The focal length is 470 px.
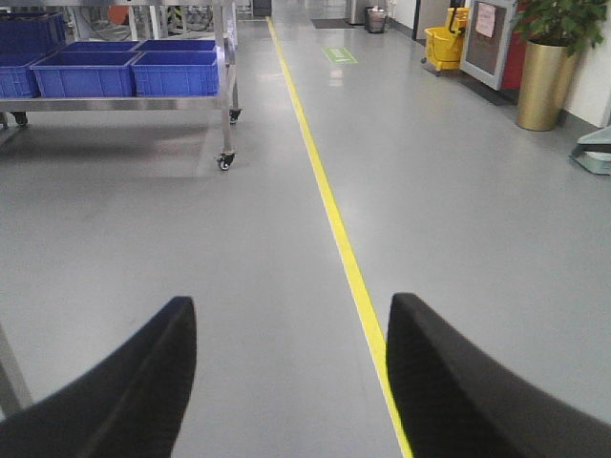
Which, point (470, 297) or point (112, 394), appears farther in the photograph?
point (470, 297)

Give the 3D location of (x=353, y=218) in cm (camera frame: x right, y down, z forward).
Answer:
(26.9, 4.7, 211.3)

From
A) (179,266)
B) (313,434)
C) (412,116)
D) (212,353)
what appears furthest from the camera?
(412,116)

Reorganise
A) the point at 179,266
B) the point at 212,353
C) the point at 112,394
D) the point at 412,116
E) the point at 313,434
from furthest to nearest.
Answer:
1. the point at 412,116
2. the point at 179,266
3. the point at 212,353
4. the point at 313,434
5. the point at 112,394

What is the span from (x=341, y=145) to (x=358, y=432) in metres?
1.921

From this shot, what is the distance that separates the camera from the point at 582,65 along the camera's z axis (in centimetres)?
288.8

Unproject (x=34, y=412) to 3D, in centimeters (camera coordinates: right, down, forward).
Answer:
(-3.7, 2.9, 6.7)

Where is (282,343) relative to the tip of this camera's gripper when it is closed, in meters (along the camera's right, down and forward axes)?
(-0.036, 0.389, 1.339)

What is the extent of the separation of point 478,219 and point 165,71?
1642mm

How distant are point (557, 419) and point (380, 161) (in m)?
2.643

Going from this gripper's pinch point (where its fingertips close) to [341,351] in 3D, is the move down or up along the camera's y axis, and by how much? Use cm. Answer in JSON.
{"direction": "down", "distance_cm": 40.5}

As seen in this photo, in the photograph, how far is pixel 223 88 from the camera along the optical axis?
2349 millimetres

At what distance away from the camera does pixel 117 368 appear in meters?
0.082

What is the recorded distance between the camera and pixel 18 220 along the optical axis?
208.3 centimetres

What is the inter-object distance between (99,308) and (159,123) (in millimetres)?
1813

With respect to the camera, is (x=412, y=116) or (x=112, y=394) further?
(x=412, y=116)

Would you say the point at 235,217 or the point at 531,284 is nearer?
the point at 531,284

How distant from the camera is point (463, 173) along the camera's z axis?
254.0cm

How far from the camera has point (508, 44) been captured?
330.9 centimetres

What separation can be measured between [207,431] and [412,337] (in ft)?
4.090

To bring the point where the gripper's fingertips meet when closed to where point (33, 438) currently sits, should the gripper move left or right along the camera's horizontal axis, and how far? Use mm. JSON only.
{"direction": "left", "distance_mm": 34}

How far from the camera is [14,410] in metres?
0.844

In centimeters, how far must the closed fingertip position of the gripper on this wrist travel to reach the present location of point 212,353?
138.5

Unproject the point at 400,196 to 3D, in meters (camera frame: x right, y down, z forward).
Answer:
(0.523, -0.061, 2.312)

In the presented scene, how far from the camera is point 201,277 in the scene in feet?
5.712

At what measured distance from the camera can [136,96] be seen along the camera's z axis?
2399 millimetres

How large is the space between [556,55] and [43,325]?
3000 millimetres
